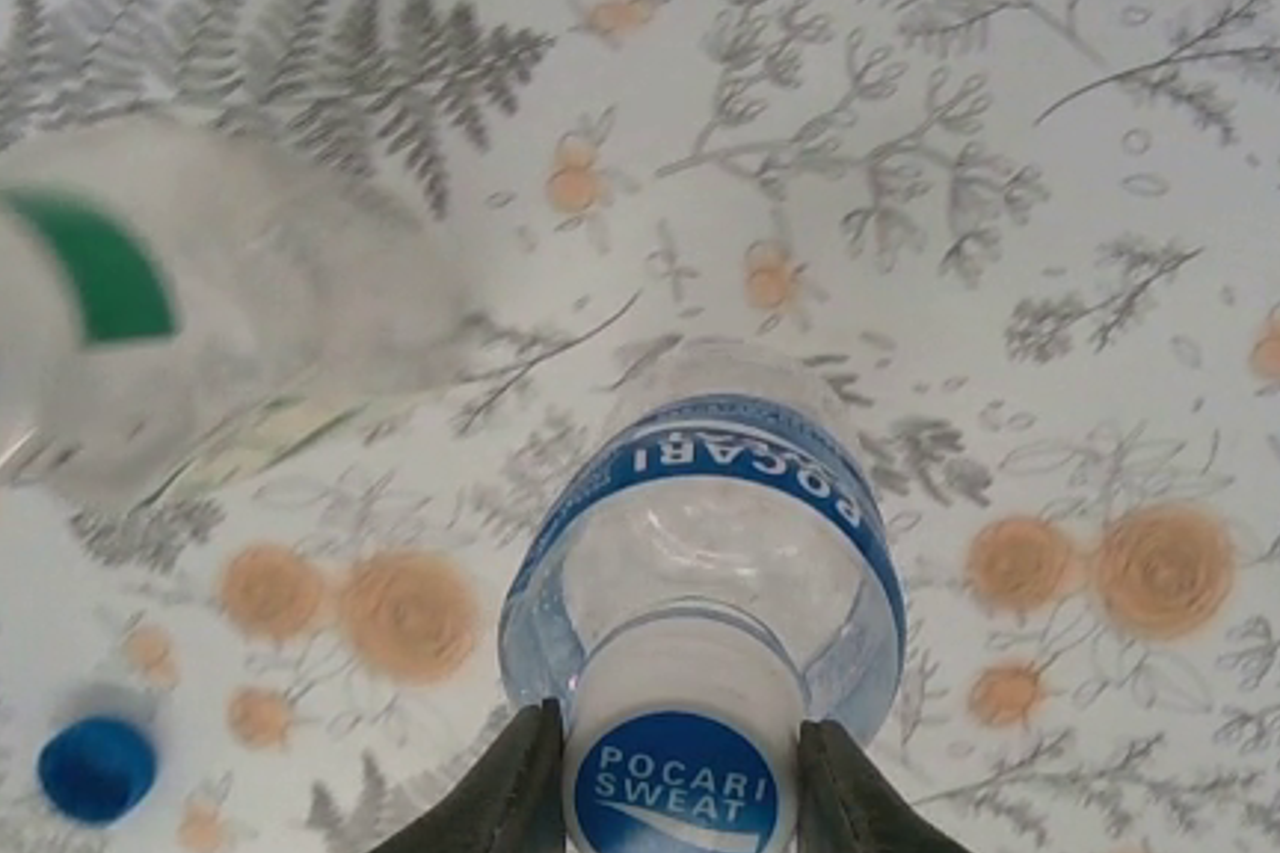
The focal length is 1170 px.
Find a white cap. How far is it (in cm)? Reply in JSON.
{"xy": [685, 712], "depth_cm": 14.0}
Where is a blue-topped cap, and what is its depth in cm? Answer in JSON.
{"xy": [99, 762], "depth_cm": 34.6}
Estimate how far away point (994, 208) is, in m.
0.31
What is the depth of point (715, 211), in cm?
31.0
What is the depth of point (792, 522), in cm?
16.6
